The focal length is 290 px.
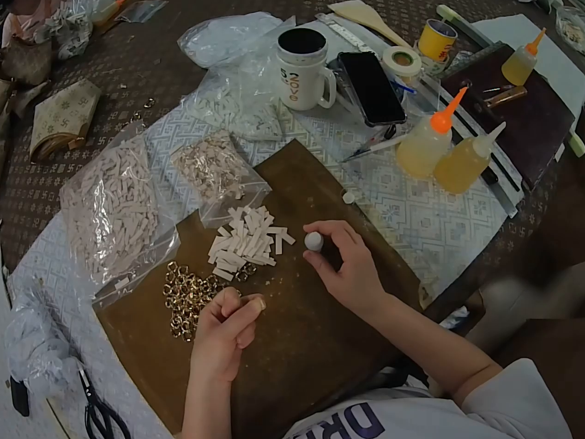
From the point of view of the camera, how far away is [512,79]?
476 millimetres

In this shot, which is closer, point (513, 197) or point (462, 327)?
point (513, 197)

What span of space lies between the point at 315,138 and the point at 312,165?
0.187 ft

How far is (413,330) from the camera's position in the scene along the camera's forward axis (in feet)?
1.06

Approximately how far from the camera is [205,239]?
412 millimetres

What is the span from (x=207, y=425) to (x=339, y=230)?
29.8 centimetres

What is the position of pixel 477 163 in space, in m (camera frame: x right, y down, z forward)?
(0.282, -0.091, 0.364)

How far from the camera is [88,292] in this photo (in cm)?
39.3

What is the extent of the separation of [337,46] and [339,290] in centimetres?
53.5

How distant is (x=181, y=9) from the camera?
2.150 feet

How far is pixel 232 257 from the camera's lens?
1.313 ft

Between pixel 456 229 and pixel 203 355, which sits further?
pixel 456 229

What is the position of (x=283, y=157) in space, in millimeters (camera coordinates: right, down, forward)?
(-15, -101, 460)

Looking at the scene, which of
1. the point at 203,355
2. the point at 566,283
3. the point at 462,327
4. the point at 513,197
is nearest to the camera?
the point at 203,355

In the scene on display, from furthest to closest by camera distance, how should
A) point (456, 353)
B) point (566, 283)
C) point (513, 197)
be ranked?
point (566, 283)
point (513, 197)
point (456, 353)

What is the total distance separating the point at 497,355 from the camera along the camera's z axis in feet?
3.80

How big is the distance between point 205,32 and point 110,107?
0.905ft

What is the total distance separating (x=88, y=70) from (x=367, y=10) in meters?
0.82

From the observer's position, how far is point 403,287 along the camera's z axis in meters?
0.39

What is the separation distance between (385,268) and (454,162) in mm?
197

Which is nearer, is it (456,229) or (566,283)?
(456,229)

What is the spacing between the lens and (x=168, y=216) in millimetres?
432

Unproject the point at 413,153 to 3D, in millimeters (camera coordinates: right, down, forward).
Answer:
(189, -106, 414)
